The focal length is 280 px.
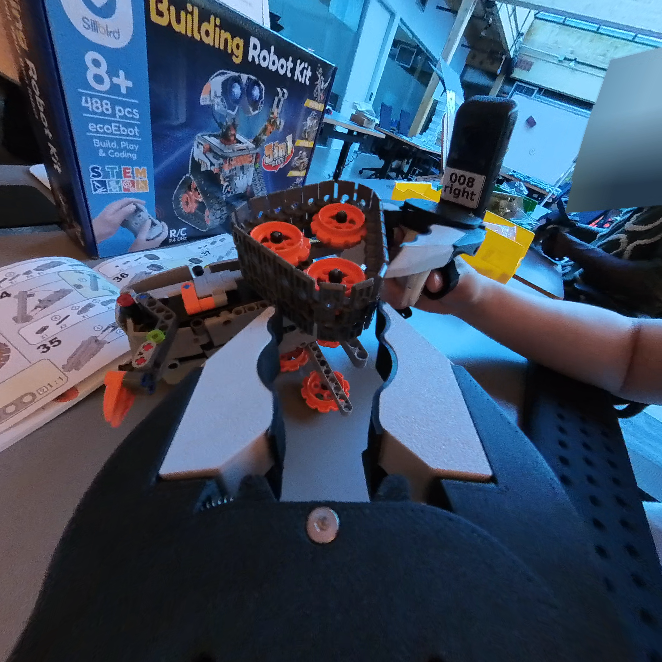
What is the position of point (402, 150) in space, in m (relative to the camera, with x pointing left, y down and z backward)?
(-1.113, -2.793, -4.298)

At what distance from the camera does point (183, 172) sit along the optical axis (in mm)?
297

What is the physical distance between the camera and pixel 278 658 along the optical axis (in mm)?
37

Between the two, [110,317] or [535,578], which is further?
[110,317]

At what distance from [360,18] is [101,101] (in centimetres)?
677.6

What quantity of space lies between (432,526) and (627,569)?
0.865 feet

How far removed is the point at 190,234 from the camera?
35.2 centimetres

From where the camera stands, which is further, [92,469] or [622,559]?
[622,559]

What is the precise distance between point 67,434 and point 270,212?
0.18m

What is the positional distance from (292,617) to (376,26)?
7385 mm

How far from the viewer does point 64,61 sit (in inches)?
7.43

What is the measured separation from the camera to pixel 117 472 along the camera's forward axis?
0.06 meters

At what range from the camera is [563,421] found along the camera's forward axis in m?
0.29

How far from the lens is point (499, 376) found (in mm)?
350

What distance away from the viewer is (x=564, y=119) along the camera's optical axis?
2.81 m

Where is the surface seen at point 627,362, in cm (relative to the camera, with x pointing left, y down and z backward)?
(-32.9, 3.5, -30.9)

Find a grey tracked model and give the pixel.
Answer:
[311, 258]

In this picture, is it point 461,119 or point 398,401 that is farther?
point 461,119
